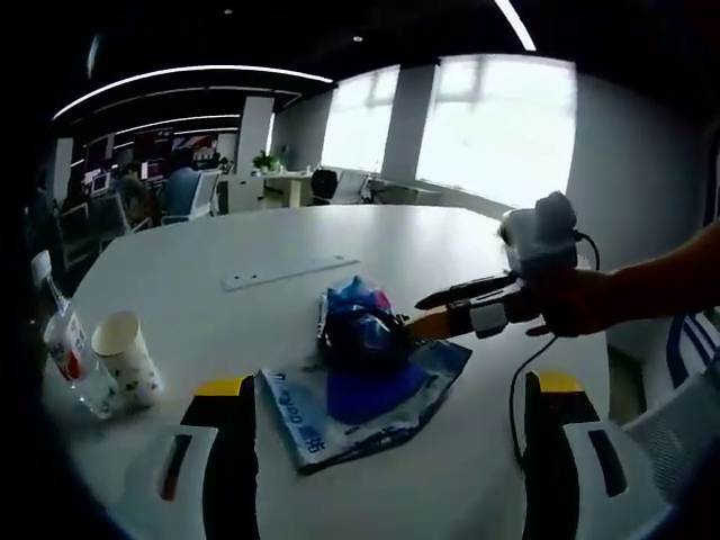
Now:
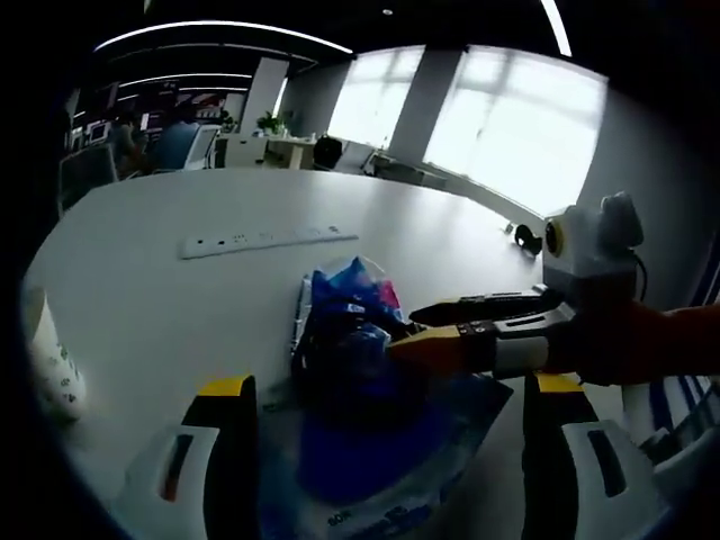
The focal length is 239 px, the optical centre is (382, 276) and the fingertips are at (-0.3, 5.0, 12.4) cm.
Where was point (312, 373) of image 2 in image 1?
[333, 347]
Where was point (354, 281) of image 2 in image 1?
[356, 292]
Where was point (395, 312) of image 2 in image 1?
[387, 310]
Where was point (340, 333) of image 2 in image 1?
[348, 320]
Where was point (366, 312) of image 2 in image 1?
[365, 308]
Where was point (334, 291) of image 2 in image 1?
[343, 300]
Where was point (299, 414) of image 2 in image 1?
[326, 371]
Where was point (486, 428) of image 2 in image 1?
[455, 376]
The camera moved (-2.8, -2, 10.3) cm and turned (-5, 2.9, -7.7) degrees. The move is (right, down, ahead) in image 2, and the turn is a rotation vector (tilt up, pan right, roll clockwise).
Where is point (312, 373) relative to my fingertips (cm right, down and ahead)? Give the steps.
In image 1: (333, 347)
Lens distortion: too large to triangulate
Depth by eye ≈ 14.7 cm
Right of the camera ≈ -4.7 cm
Down from the camera ≈ 6.5 cm
Offset = (right, down, depth) − fingertips = (-4.7, 6.5, 14.7) − (-0.3, 5.0, 12.4) = (-4.4, 1.5, 2.3) cm
Is that point where the fingertips would close? no
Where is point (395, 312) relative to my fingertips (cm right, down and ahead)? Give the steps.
In image 1: (387, 310)
Lens distortion: small
With the camera's turn undone = (387, 310) rotated by (5, -2.9, 7.7) degrees = (372, 289)
Disparity in x = 372 − 395 = -23 px
Pixels from centre = 372 − 382 = -10 px
Depth = (focal length × move right − pixels from centre × move ahead) / disparity = (239 × (-2.8) − (-10) × 10.3) / (-23) = (-669.2 − (-103)) / (-23) = -566.2 / (-23) = 24.6 cm
Right of the camera = (x − centre x) × depth / focal length = (395 − 382) × 24.6 / 239 = 1.3 cm
Down from the camera = (y − centre y) × depth / focal length = (312 − 276) × 24.6 / 239 = 3.7 cm
Offset = (right, down, depth) − fingertips = (1.3, 3.7, 24.6) − (-0.3, 5.0, 12.4) = (1.6, -1.3, 12.2) cm
Is that point where the fingertips would close? no
